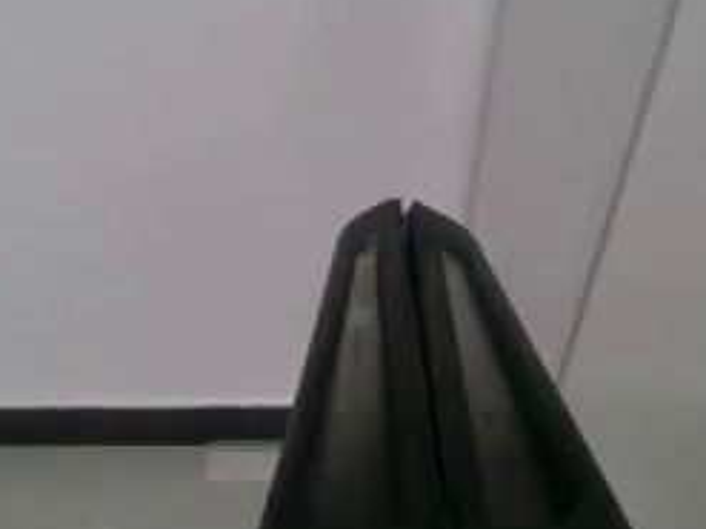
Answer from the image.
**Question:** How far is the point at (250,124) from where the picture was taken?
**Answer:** 0.821 m

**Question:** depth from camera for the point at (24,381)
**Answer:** 1.073 m

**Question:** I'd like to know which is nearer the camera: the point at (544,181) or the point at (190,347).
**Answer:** the point at (544,181)

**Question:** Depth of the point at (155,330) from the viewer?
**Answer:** 1.017 m

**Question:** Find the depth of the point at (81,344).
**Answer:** 1.028 m

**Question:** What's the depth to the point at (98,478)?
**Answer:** 1.123 m

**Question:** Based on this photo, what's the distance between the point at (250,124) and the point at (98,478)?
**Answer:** 0.533 m

